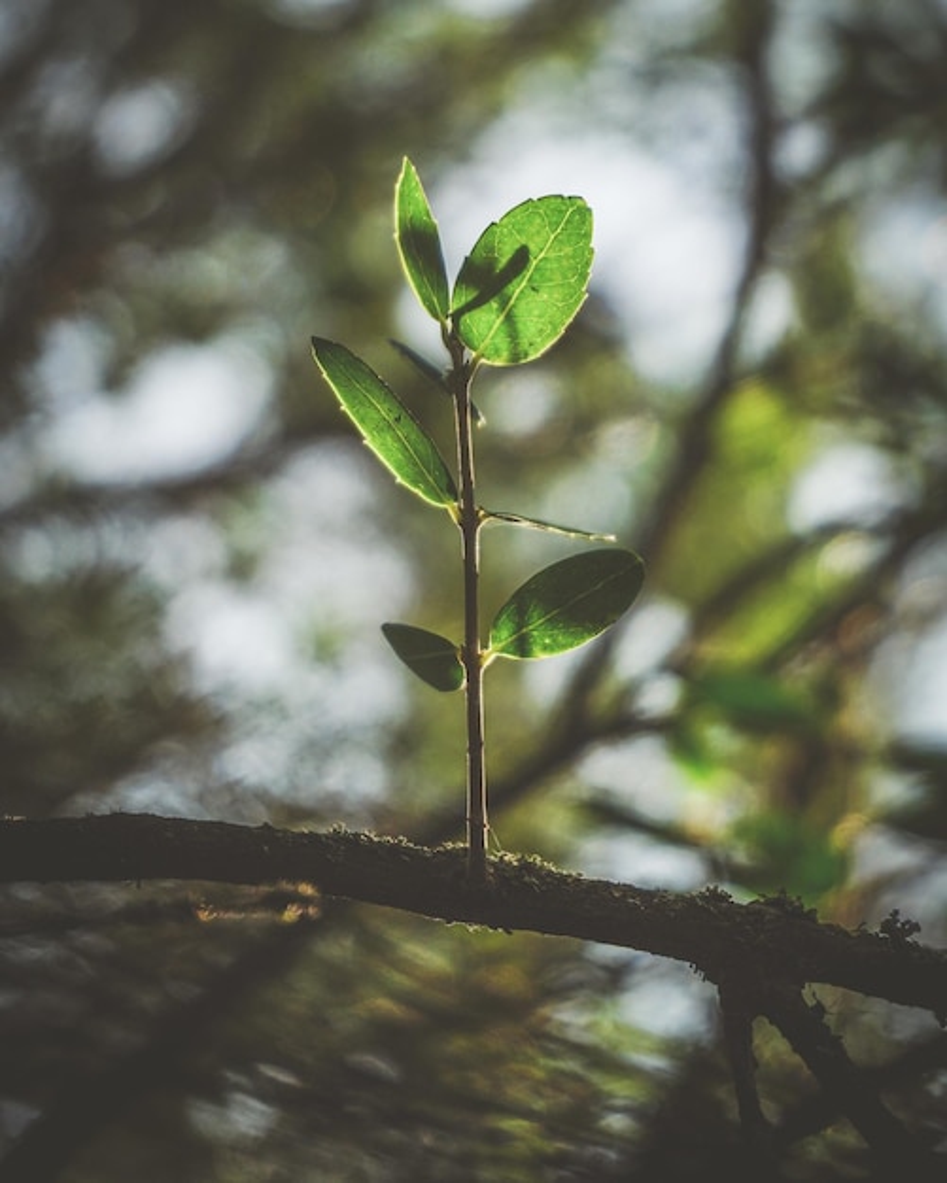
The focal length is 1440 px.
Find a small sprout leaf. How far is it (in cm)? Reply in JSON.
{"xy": [386, 424], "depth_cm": 16.6}
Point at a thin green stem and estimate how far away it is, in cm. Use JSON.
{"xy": [469, 615], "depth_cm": 16.0}
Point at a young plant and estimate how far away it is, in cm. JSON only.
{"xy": [477, 335], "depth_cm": 16.7}
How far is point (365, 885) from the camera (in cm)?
16.0
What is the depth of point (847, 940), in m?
0.166
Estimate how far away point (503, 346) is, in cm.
16.8
